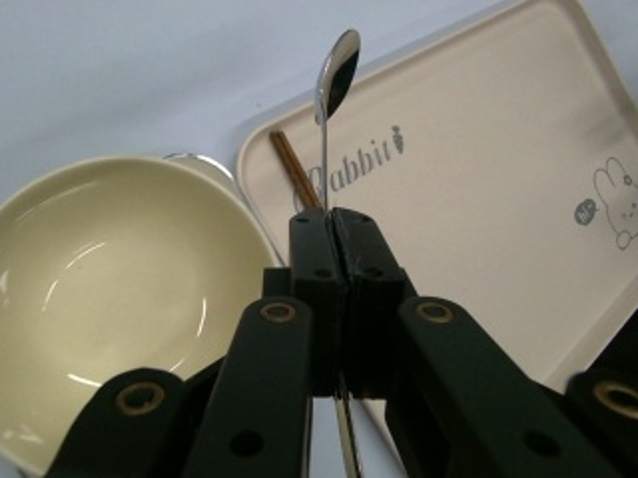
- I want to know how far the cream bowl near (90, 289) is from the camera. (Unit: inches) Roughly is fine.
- It's roughly 8 in from the lens.
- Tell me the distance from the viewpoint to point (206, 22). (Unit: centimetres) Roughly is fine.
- Its depth is about 26 cm.
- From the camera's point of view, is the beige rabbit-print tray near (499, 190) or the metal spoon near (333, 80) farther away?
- The beige rabbit-print tray, by depth.
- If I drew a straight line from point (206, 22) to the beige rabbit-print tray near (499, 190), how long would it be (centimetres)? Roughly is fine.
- approx 24 cm
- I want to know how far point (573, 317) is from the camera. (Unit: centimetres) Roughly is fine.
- Approximately 36 cm.
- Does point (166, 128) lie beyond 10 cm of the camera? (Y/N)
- Y.
